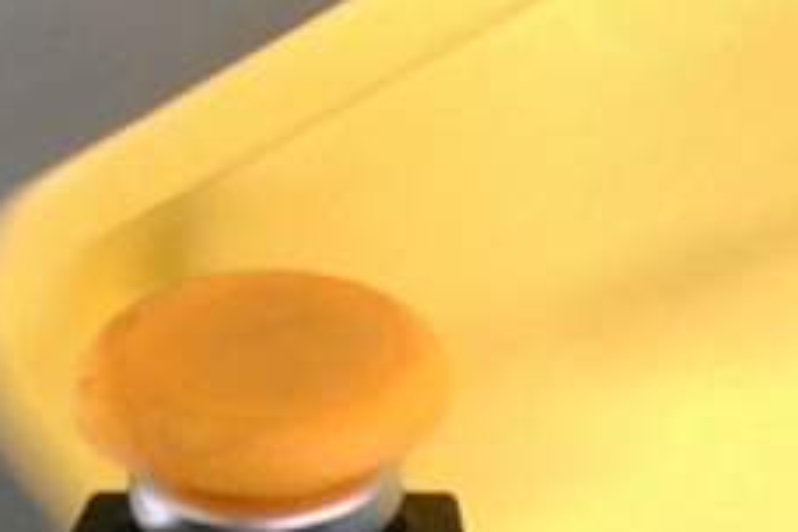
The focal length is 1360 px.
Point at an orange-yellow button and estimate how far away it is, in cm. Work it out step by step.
Pixel: (246, 390)
Edge pixels: (78, 392), (446, 392)
Size in pixels = 446 - 78 = 368 px
True size: about 3.7 cm
Depth = focal length * true size / size in pixels = 1360 * 3.7 / 368 = 13.7 cm
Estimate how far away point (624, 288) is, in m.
0.260
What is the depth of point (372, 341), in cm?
14.1
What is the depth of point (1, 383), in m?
0.236
